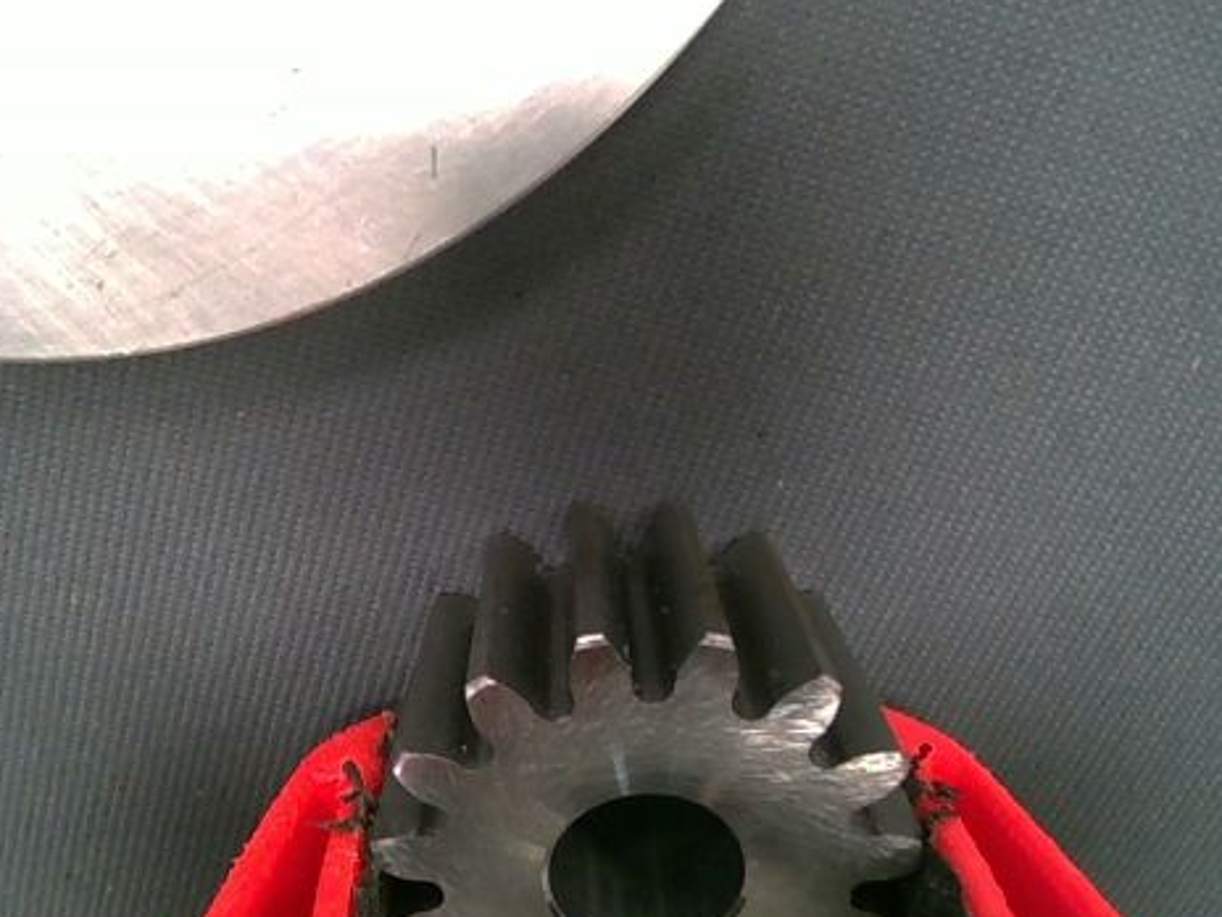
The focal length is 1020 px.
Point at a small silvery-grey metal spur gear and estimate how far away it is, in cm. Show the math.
Pixel: (630, 807)
Endpoints: (402, 714), (895, 874)
Apparent span = √((895 − 402)² + (874 − 714)²) = 518 px
Physical span ≈ 3.9 cm
Distance = focal length × physical span / apparent span = 1020 × 3.9 / 518 = 7.7 cm
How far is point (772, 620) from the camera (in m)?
0.079
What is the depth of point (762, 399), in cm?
9.1
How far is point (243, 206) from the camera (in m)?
0.078
